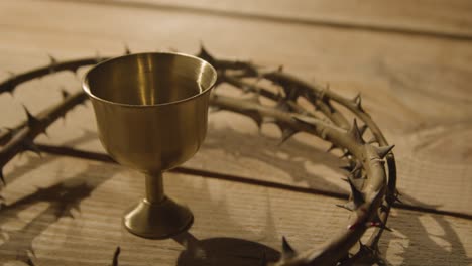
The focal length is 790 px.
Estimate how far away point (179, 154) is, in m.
0.340
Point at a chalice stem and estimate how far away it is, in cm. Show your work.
Location: (154, 187)
Edge pixels: (154, 202), (155, 173)
Size in pixels = √((155 − 154)² + (202 − 173)²) = 29 px
True size ≈ 1.3 cm
Distance = focal length × true size / size in pixels = 790 × 1.3 / 29 = 35.4 cm
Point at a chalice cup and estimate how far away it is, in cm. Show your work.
Location: (151, 127)
Edge pixels: (147, 54), (157, 238)
Size in pixels = √((157 − 147)² + (238 − 54)²) = 184 px
True size ≈ 8.2 cm
Distance = focal length × true size / size in pixels = 790 × 8.2 / 184 = 35.2 cm
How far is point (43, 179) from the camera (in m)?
0.404
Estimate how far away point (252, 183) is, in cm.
40.8
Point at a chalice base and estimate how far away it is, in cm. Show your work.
Location: (157, 219)
Edge pixels: (123, 221), (193, 217)
Size in pixels = √((193 − 123)² + (221 − 217)²) = 70 px
True size ≈ 3.3 cm
Distance = focal length × true size / size in pixels = 790 × 3.3 / 70 = 37.2 cm
